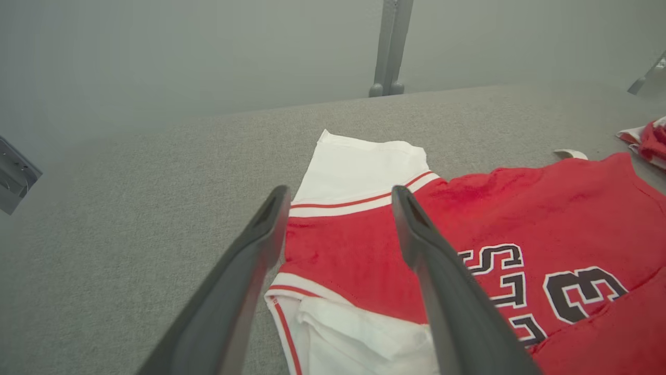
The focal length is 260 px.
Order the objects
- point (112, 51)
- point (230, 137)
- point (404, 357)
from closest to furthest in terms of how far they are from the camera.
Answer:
1. point (404, 357)
2. point (230, 137)
3. point (112, 51)

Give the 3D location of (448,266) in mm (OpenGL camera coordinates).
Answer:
(33, -24, -70)

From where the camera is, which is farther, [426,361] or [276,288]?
[276,288]

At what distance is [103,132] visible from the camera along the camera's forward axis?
0.639 m

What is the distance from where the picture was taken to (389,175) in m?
0.281

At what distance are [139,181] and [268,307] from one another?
0.219 meters

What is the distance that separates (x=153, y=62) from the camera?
0.557 m

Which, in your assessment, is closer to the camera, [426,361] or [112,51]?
[426,361]

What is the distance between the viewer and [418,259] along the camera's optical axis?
0.081 metres

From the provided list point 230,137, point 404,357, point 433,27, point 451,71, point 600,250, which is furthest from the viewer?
point 451,71

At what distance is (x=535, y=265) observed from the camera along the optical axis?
0.215 m

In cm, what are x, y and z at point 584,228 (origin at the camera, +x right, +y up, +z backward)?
(24.9, -4.9, -24.0)

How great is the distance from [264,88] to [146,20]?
271 millimetres

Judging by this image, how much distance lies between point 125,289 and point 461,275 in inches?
10.26

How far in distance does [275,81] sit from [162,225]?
19.69 inches

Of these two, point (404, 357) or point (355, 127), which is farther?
point (355, 127)

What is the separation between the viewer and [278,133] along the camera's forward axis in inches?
13.74

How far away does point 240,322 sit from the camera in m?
0.062

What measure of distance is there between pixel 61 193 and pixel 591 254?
572mm

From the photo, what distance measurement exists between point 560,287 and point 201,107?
750mm

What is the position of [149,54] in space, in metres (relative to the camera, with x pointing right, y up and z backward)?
(-0.405, 0.275, -0.545)

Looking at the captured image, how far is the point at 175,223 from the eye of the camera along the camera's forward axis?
249 mm

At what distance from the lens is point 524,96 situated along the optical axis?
1.436 feet
